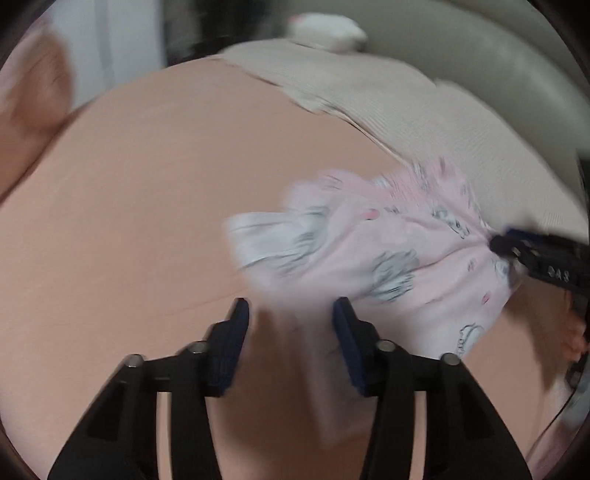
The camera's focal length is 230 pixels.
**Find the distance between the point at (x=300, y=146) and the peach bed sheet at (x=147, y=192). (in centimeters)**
17.4 cm

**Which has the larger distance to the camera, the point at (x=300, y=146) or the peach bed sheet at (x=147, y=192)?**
the point at (x=300, y=146)

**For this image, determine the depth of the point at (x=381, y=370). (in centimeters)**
6.8 cm

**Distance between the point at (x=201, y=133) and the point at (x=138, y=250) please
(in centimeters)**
18.0 cm

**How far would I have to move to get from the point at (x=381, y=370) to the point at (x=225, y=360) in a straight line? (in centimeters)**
5.7 cm

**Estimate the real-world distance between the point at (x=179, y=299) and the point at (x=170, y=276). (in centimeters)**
2.0 cm

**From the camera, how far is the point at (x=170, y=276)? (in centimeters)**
14.7 cm

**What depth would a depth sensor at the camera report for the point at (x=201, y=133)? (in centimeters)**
25.3 cm

